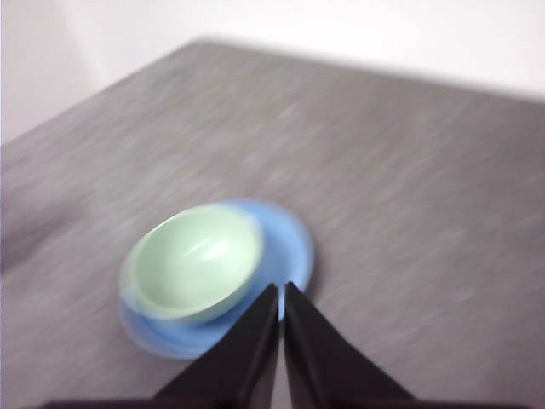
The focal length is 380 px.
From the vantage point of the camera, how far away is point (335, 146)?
1.958 ft

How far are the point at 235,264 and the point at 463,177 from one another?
32.0cm

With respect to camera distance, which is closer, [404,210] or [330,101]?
[404,210]

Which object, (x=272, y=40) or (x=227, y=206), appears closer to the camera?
(x=227, y=206)

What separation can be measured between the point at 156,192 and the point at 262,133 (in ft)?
0.663

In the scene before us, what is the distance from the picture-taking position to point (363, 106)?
0.668 m

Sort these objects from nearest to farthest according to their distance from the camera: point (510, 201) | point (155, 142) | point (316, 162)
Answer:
point (510, 201)
point (316, 162)
point (155, 142)

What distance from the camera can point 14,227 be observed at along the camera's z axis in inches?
21.55

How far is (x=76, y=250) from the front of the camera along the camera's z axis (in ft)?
1.635

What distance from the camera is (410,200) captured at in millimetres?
492

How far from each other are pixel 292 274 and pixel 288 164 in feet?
0.685

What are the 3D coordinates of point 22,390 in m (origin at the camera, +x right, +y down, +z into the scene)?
(-0.248, 0.181, 0.368)

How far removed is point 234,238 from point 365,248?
15.2cm

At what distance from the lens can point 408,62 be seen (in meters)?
0.711

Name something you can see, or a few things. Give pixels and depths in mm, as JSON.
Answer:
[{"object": "green bowl", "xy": [198, 260], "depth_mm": 454}, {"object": "blue plate", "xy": [289, 243], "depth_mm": 451}]

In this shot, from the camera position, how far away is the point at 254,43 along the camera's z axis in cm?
89.3

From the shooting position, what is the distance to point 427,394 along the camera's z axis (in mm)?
321

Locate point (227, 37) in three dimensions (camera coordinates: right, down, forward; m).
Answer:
(-0.124, -0.401, 0.928)
